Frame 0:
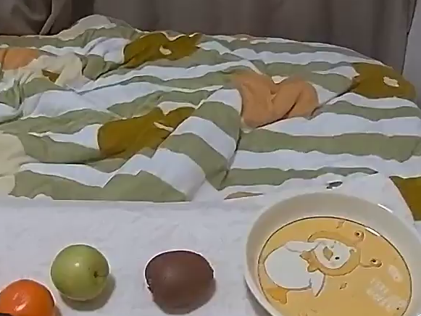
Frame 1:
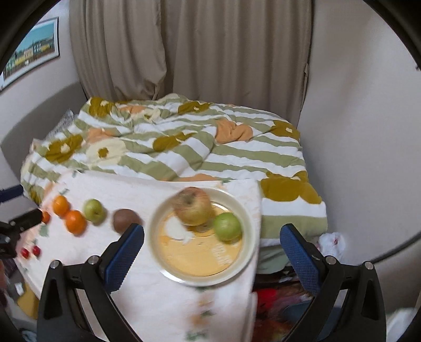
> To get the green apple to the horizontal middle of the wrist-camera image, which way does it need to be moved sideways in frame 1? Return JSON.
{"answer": "right"}
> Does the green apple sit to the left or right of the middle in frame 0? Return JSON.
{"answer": "left"}
